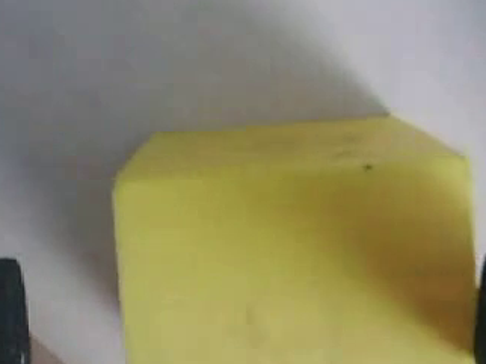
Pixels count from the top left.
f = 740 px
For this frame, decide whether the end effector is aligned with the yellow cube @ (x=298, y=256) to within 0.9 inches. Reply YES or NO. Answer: YES
